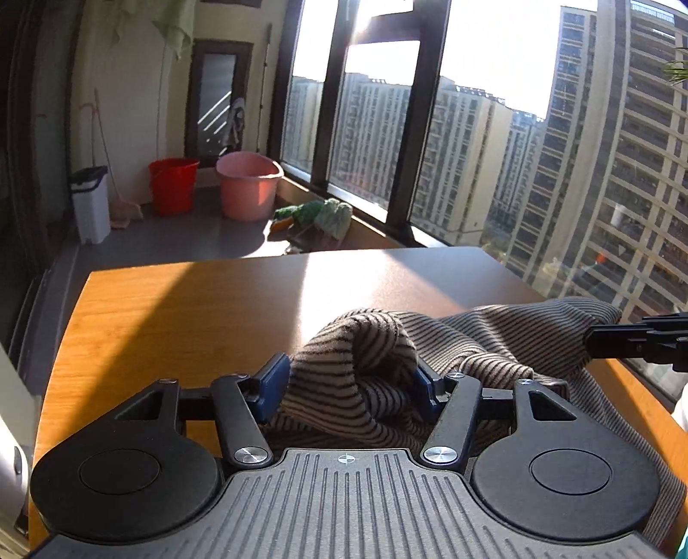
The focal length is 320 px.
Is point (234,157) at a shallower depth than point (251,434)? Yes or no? No.
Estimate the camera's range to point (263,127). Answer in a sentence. The z-distance from the camera to point (263,127) is 2.13 metres.
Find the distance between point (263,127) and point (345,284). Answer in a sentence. Point (263,127) and point (345,284) are 2.20 metres apart.
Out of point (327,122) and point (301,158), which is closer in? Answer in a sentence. The nearer to the camera, of point (327,122) and point (301,158), is point (327,122).
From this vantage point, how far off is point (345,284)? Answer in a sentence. Point (345,284) has a depth from the camera of 0.36 metres.
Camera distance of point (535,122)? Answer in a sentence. The distance from the camera to point (535,122) is 0.86 metres.
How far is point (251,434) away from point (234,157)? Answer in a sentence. From point (251,434) to point (234,157) it is 2.16 metres.
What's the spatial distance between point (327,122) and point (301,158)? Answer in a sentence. Taking depth into account, point (327,122) and point (301,158) are 0.44 metres apart.
